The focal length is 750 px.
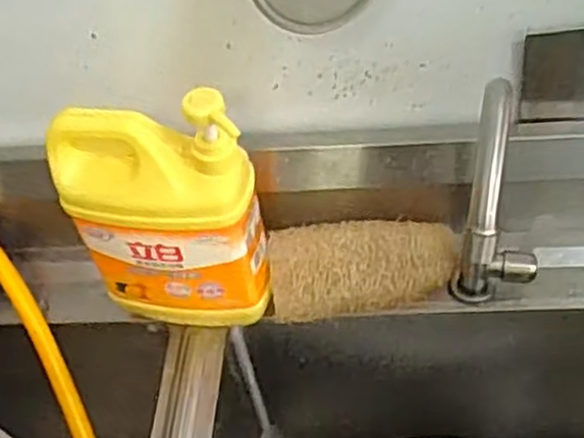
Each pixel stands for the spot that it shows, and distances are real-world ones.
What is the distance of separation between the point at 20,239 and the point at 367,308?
1.152 ft

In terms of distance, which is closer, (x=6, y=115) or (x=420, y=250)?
(x=420, y=250)

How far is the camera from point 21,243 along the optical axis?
0.753m

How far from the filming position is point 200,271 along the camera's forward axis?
0.609 metres

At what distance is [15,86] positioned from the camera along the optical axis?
72.8 centimetres

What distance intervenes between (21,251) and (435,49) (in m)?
0.440

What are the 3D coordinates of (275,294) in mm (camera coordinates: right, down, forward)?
(-14, 65, 648)

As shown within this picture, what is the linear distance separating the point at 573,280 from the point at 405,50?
0.267m

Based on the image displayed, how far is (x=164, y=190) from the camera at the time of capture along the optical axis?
1.807ft

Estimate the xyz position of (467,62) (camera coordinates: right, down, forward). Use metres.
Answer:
(0.145, -0.130, 0.619)

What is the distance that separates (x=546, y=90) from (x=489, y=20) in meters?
0.088

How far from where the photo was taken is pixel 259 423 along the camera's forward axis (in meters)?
0.809

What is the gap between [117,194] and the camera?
21.97 inches

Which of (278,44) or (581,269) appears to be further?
(581,269)

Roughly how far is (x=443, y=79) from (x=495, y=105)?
19.4 cm

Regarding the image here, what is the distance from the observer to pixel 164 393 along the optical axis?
638 millimetres

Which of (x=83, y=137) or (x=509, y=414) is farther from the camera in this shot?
(x=509, y=414)

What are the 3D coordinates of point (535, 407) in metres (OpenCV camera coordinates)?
(0.289, 0.225, 0.884)

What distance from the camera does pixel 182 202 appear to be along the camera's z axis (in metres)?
0.553

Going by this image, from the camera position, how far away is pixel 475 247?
43.4 centimetres

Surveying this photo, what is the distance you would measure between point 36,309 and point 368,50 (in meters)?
0.381

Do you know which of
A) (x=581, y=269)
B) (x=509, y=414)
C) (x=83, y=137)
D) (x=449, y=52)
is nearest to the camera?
(x=83, y=137)

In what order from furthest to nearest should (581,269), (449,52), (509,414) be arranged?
(509,414)
(581,269)
(449,52)
